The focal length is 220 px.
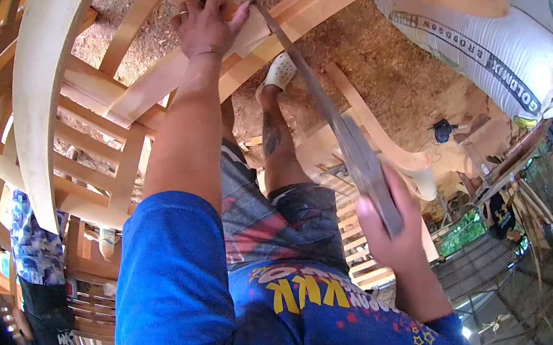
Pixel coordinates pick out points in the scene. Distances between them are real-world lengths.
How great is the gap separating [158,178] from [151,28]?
740 mm

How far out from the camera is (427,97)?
3.791ft

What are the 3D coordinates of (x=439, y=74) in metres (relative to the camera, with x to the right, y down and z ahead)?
(1.038, -0.610, 0.982)

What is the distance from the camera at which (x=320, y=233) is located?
49.5cm

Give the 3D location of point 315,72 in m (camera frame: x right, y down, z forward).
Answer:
(0.172, -0.448, 0.892)

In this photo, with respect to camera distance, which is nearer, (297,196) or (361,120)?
(297,196)

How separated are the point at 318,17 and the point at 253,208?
42.8cm

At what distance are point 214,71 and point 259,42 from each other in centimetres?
13.3

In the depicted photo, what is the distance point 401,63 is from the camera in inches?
35.57

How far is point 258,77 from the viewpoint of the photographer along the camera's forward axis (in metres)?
0.886

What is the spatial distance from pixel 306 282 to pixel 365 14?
0.967 m

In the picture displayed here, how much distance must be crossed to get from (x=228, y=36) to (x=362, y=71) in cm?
84.5

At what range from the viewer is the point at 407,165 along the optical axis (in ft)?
1.763

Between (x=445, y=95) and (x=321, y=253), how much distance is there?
1.524 metres

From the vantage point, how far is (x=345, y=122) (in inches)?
8.21

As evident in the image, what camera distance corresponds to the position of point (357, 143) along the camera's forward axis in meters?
0.204

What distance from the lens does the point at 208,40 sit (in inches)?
11.89

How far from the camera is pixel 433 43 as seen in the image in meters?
0.553

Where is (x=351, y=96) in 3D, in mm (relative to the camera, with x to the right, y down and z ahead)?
(279, -281, 736)
